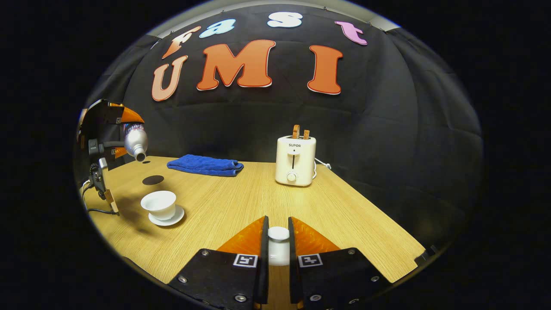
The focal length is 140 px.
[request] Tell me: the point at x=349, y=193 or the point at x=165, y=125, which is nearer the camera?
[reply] The point at x=349, y=193
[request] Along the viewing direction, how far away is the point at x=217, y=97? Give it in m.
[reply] 0.554 metres
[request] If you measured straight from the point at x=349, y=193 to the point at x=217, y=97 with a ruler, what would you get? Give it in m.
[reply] 0.707 metres
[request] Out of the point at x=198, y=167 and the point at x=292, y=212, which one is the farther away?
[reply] The point at x=198, y=167
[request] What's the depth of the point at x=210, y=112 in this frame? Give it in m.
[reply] 0.583 metres
